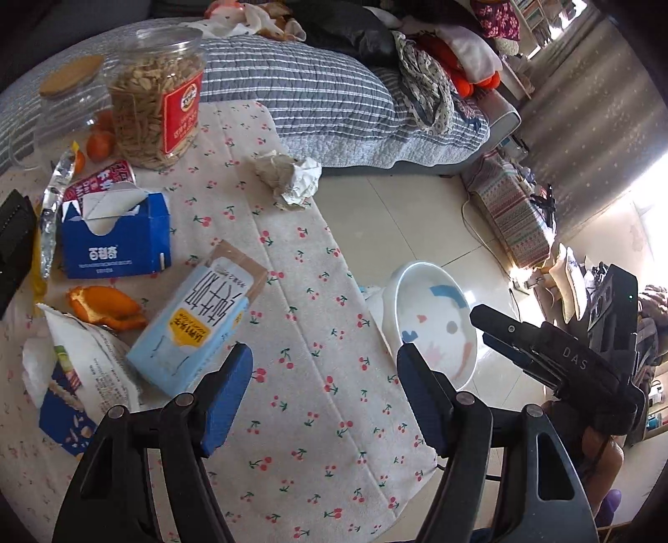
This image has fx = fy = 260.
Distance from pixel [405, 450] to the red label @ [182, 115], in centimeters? Approximately 42.6 centimeters.
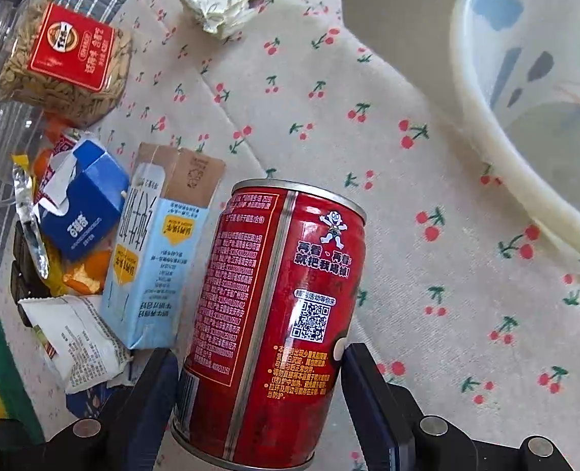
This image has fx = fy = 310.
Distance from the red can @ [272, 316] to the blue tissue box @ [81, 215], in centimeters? Approximately 21.1 centimeters.
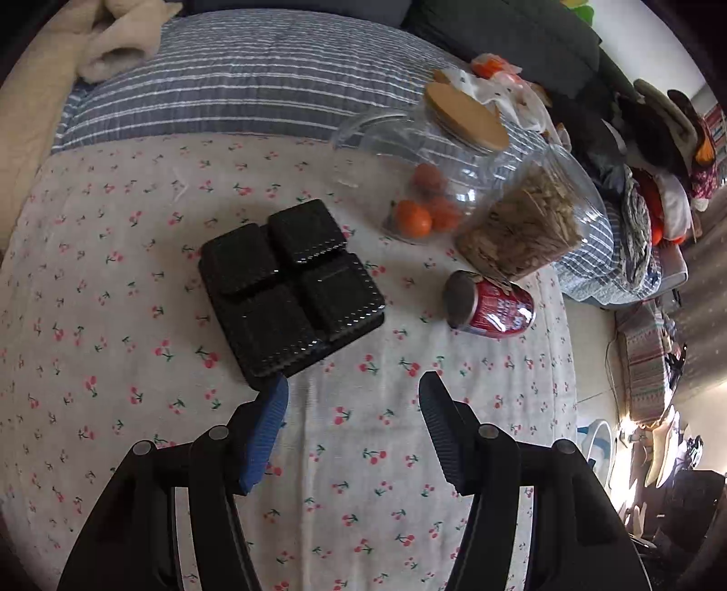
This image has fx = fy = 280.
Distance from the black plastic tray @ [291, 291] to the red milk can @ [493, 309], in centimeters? Approximately 16.2 centimeters.
